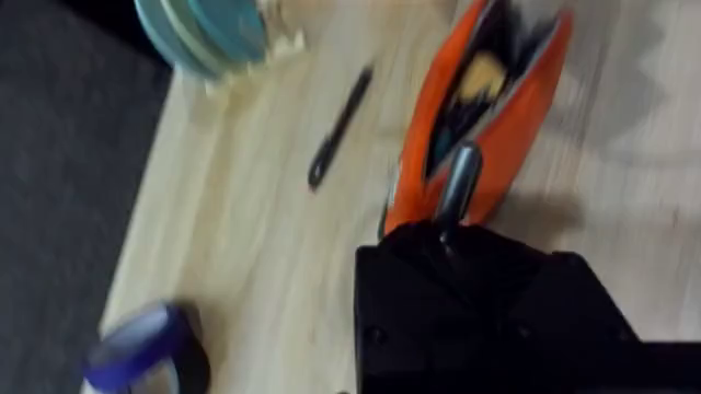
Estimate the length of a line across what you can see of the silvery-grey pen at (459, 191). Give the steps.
Real size ≈ 1.2 cm
Endpoints: (445, 188), (470, 195)
Size in the image = √((470 - 445)² + (195 - 188)²) = 26 px
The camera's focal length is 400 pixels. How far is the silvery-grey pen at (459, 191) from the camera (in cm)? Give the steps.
Distance = focal length × real size / size in the image = 400 × 1.2 / 26 = 18.5 cm
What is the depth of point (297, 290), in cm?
40.3
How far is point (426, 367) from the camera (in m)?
0.11
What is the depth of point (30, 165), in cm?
180.8
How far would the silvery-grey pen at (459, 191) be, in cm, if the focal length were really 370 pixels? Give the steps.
Distance = focal length × real size / size in the image = 370 × 1.2 / 26 = 17.1 cm
